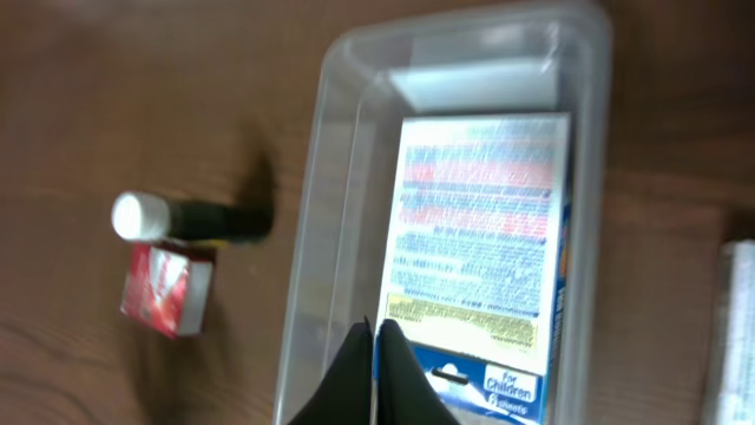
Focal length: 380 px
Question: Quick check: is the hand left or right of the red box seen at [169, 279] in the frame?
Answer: right

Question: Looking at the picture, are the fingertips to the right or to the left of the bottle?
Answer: right

